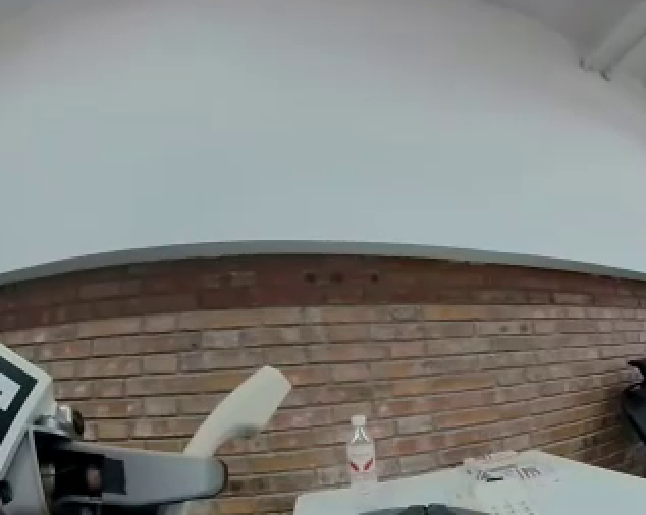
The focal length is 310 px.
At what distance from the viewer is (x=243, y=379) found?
850mm

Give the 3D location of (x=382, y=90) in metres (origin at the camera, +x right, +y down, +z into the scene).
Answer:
(0.173, -0.592, 1.081)

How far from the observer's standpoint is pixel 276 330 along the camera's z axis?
902mm

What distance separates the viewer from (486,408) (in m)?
0.80

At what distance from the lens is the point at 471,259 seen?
37.05 inches

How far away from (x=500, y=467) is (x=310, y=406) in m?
0.56

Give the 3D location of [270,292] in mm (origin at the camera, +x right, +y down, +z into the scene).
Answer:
(-157, 98, 947)

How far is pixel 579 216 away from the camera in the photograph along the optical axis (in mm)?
944

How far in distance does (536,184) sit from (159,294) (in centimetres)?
130.3

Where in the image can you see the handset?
(235, 412)

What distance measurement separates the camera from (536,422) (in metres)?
0.77

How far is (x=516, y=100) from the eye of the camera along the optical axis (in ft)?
3.77

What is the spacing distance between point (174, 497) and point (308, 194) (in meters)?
0.81

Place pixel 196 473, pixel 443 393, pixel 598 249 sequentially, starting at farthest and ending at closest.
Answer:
pixel 598 249 → pixel 443 393 → pixel 196 473

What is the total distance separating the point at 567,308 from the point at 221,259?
1249 millimetres

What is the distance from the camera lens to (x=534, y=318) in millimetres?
920

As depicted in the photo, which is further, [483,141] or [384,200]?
[483,141]

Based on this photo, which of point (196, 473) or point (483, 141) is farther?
point (483, 141)
